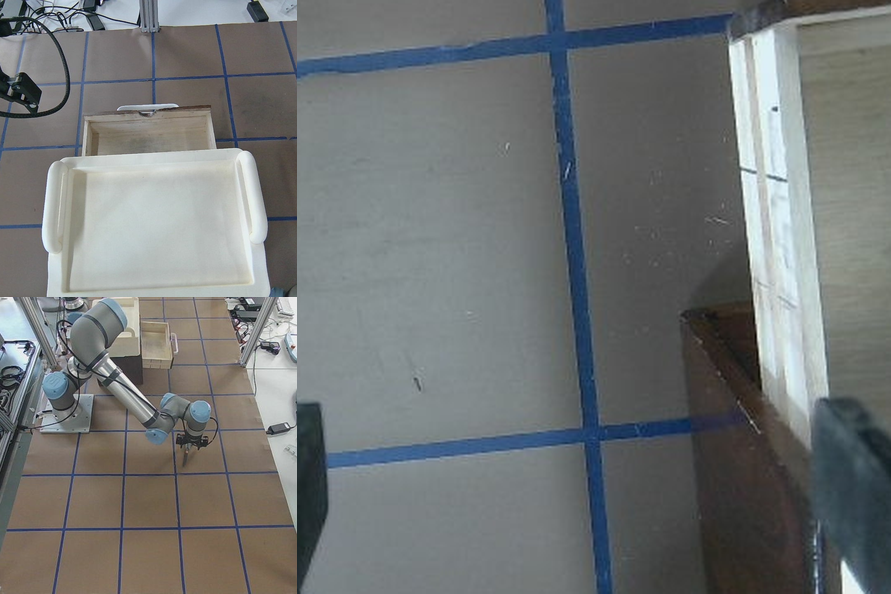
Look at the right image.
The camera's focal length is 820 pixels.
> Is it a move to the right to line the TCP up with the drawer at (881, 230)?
Yes
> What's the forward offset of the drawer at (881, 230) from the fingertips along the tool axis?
190 mm
